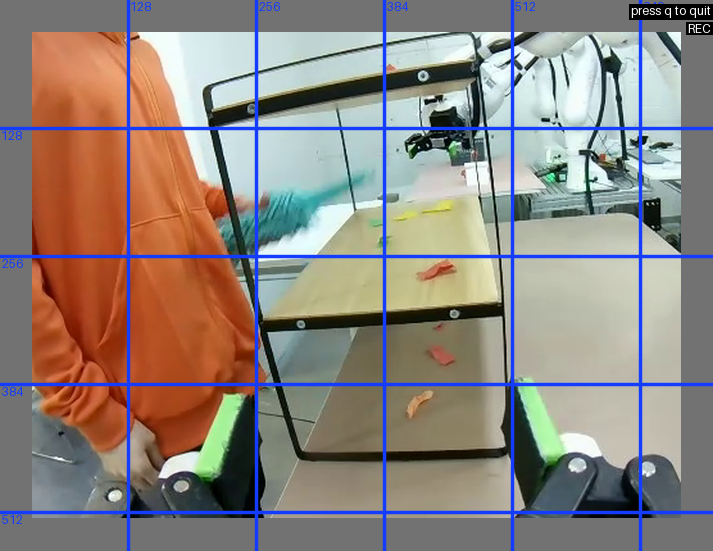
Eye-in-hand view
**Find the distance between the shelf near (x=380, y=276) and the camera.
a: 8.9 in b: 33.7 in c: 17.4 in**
c

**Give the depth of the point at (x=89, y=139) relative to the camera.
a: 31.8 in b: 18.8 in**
b

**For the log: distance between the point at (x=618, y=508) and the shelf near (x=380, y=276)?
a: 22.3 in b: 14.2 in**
b

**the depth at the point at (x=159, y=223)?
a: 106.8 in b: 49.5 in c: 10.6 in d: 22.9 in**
d

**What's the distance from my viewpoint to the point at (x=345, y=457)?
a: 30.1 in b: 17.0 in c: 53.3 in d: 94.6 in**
b

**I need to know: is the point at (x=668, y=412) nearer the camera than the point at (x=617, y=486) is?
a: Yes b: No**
b

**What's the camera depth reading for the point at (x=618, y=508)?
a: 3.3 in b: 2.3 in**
a

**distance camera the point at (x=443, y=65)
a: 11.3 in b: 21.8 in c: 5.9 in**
a

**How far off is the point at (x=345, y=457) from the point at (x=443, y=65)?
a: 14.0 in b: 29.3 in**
a

